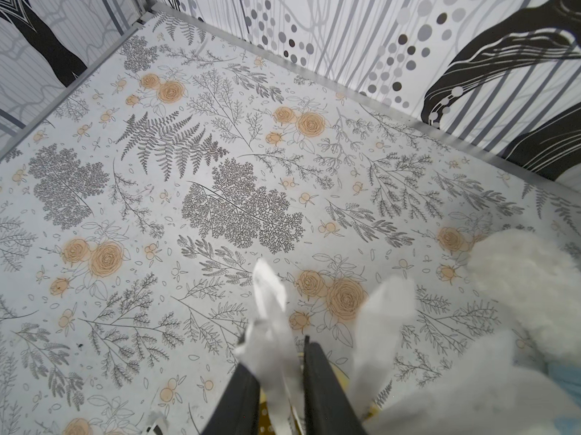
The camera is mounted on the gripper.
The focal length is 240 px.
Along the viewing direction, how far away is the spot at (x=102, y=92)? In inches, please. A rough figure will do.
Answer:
14 in.
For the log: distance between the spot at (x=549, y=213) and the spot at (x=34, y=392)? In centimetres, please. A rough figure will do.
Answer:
60 cm.
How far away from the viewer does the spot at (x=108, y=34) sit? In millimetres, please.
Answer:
435 mm.
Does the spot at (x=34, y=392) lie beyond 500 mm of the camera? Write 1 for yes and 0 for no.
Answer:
0
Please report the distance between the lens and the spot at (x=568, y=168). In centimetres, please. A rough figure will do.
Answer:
32 cm.
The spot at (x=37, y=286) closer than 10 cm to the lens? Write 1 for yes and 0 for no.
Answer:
0
